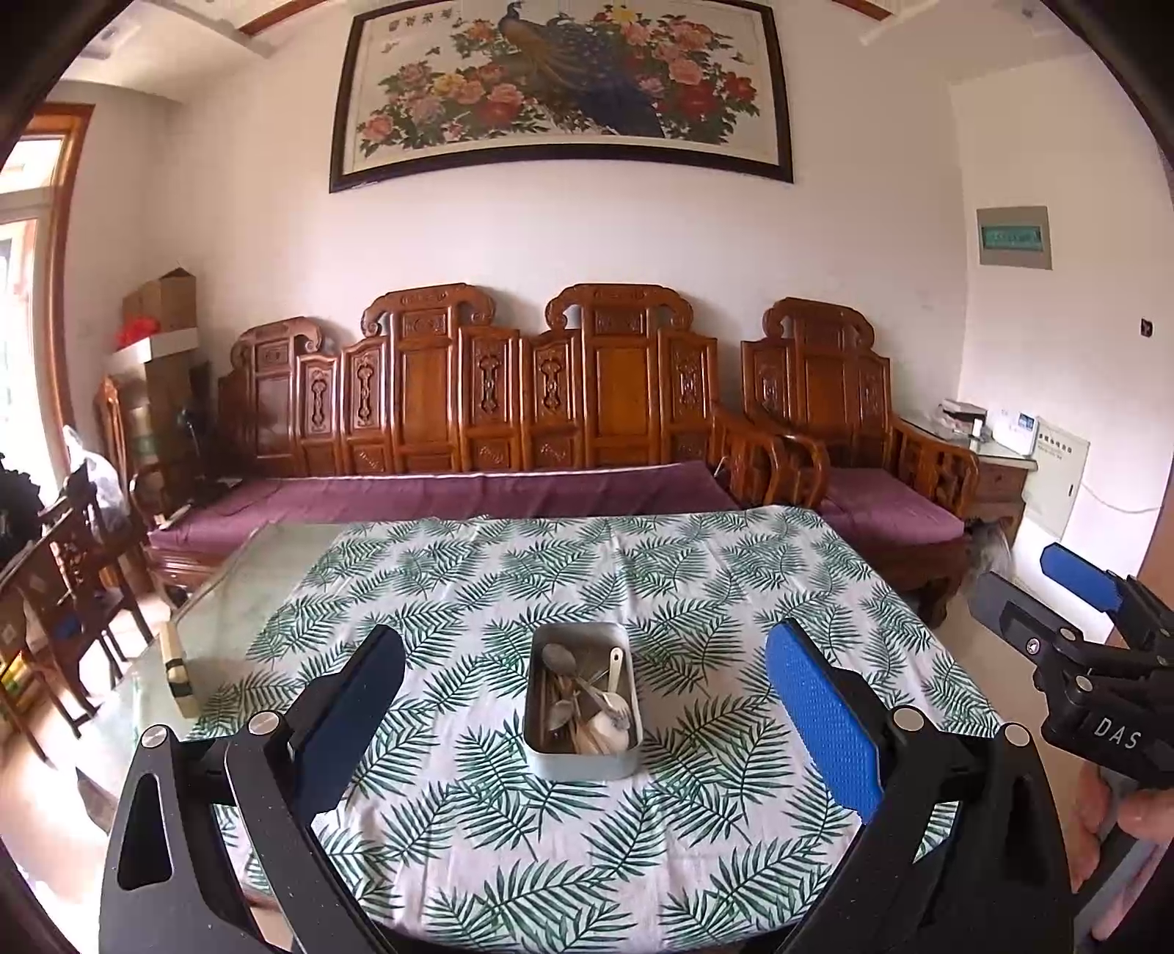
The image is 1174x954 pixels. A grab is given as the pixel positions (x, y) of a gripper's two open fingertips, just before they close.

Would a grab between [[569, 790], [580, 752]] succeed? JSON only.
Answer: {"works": true}

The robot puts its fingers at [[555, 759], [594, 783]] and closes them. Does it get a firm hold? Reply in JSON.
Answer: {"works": false, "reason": "slips"}

